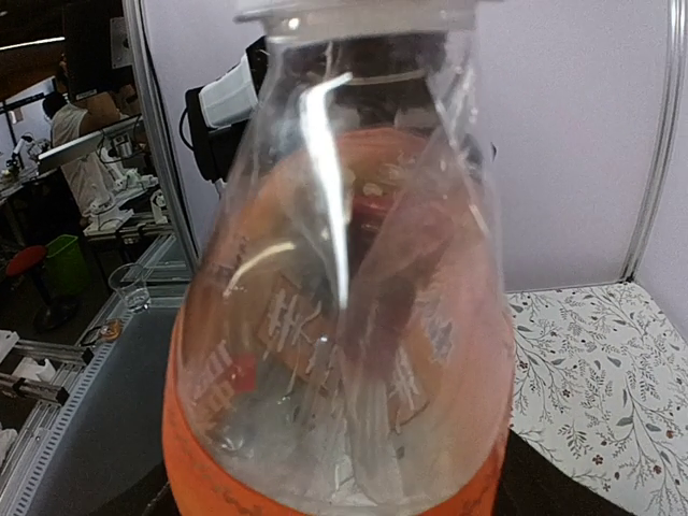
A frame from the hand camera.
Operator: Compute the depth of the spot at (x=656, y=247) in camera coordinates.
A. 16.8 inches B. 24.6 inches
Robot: B.
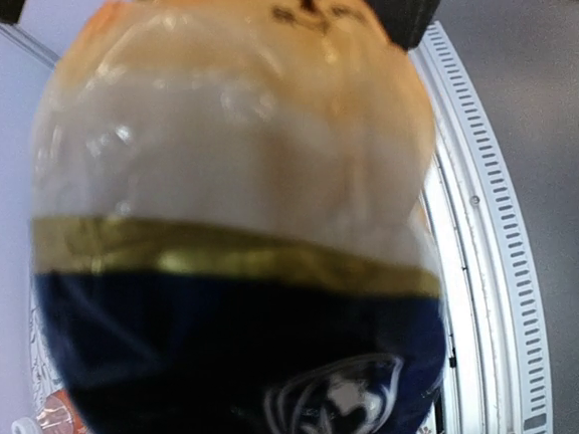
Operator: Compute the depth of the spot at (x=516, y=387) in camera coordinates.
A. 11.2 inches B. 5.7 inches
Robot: A.
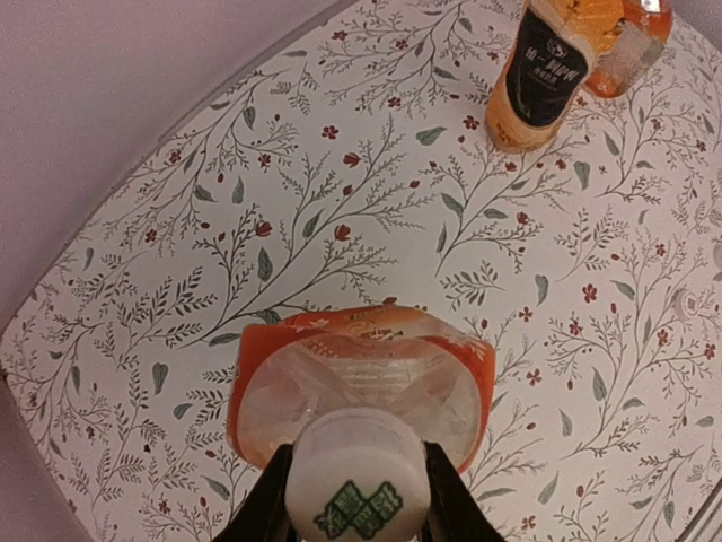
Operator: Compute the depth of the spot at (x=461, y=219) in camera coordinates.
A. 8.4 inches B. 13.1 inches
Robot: B.
